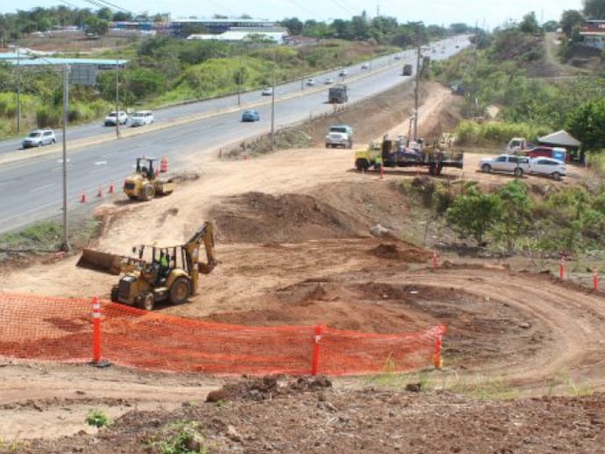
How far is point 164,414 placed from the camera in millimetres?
11865

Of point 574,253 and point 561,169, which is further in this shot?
point 561,169

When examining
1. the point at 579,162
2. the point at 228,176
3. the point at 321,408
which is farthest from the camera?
the point at 579,162

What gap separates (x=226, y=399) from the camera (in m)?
13.1

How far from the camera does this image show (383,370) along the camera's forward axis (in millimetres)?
19124

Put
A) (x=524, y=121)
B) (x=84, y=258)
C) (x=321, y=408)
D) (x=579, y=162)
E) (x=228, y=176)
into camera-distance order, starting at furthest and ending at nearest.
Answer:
(x=524, y=121)
(x=579, y=162)
(x=228, y=176)
(x=84, y=258)
(x=321, y=408)

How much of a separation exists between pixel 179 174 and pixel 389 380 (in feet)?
108

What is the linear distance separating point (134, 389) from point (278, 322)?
7.78m

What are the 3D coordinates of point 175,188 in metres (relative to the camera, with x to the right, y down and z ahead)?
(-6.84, -2.09, 45.08)

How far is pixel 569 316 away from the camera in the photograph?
2474cm

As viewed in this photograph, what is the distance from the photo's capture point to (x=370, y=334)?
21.7 meters

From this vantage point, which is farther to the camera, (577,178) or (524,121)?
(524,121)

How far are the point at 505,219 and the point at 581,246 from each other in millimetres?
3951

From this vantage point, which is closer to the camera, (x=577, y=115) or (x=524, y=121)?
(x=577, y=115)

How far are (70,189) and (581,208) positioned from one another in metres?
26.5

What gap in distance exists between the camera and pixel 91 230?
36.3 meters

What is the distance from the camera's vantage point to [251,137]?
67211 mm

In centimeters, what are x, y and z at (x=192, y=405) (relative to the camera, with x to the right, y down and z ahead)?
(-169, 273, 1292)

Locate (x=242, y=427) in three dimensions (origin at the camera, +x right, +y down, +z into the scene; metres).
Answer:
(-0.78, 2.59, 10.89)

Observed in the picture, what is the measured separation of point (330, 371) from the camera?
18457mm

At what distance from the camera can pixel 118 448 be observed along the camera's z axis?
10.1 meters

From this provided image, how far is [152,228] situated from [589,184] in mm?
29437

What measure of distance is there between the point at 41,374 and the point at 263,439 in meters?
6.93
